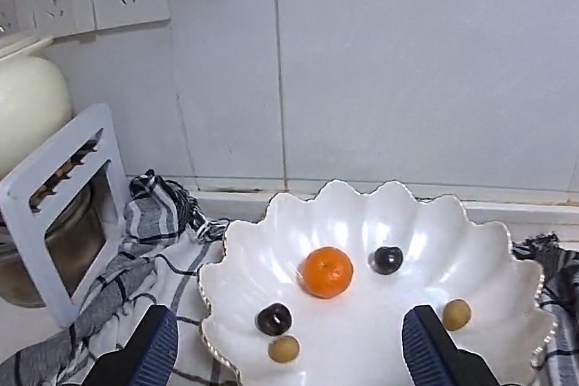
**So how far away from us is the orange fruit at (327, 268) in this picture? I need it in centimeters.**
Approximately 37.2 centimeters.

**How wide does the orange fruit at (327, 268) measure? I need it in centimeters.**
Approximately 4.8 centimeters.

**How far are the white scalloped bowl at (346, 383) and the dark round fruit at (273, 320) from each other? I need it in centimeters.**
Approximately 7.9 centimeters.

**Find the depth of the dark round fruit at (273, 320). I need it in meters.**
Approximately 0.341 meters.

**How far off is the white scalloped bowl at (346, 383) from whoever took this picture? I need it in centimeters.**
Approximately 30.9 centimeters.

